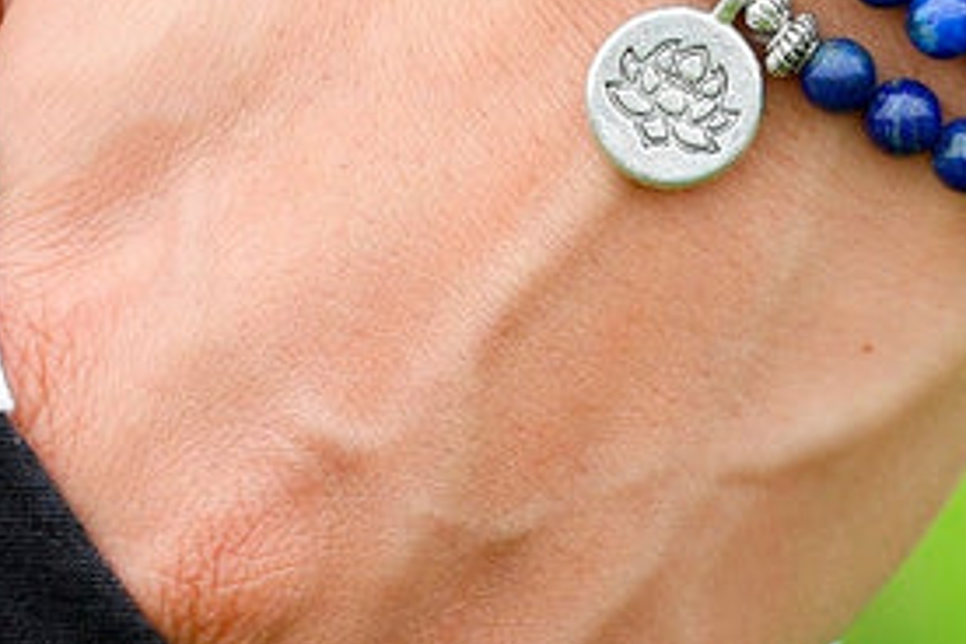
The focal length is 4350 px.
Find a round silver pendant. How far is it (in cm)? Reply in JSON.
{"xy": [673, 96], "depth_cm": 36.1}
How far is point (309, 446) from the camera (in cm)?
36.4
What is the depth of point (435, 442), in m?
0.366
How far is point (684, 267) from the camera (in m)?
0.366
